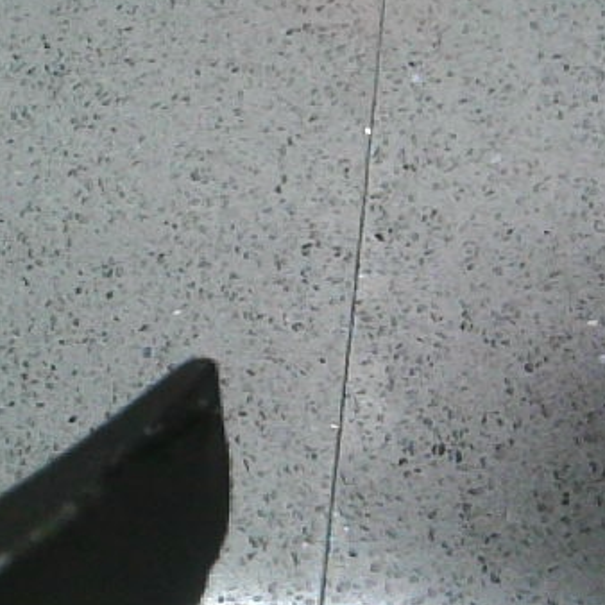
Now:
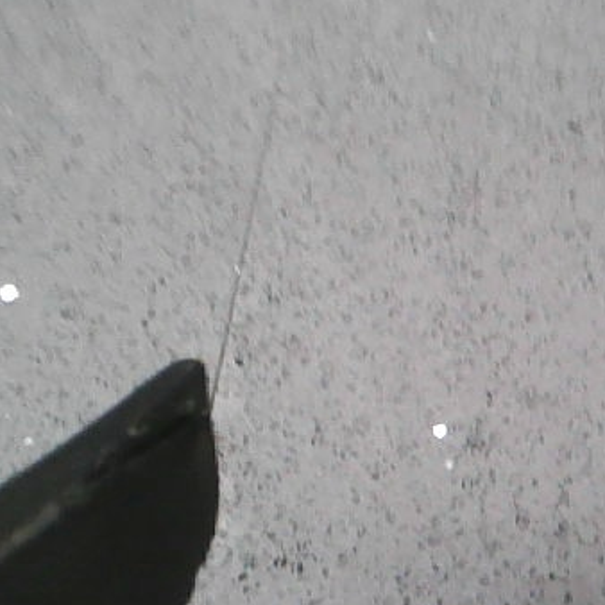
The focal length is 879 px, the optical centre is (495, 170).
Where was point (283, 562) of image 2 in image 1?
[442, 454]
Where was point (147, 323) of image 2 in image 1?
[281, 193]
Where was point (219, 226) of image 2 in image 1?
[344, 82]
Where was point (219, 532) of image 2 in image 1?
[376, 420]
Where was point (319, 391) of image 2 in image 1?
[466, 276]
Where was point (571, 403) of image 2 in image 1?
out of view
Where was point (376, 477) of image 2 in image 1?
[530, 372]
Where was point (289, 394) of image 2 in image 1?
[434, 279]
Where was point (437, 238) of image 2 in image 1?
[585, 104]
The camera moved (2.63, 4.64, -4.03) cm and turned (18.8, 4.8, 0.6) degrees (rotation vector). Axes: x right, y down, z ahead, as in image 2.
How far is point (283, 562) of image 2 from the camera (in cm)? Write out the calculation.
In image 1: (442, 454)
Lens distortion: small
Corrected for the turn = (442, 454) rotated by (-18.8, -4.8, -0.6) degrees = (355, 832)
Shift in y = 832 − 562 = 270 px
Pixels from centre = 832 − 170 = 662 px
Depth = (focal length × move down − pixels from centre × move ahead) ÷ shift = (879 × 4.64 − 662 × (-4.03)) ÷ 270 = (4078.56 − (-2667.86)) ÷ 270 = 6746.42 ÷ 270 = 25.0 cm
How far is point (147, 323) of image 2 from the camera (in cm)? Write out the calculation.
In image 1: (281, 193)
Lens distortion: small
Corrected for the turn = (281, 193) rotated by (-18.8, -4.8, -0.6) degrees = (185, 503)
Shift in y = 503 − 323 = 180 px
Pixels from centre = 503 − 170 = 333 px
Depth = (focal length × move down − pixels from centre × move ahead) ÷ shift = (879 × 4.64 − 333 × (-4.03)) ÷ 180 = (4078.56 − (-1341.99)) ÷ 180 = 5420.55 ÷ 180 = 30.1 cm
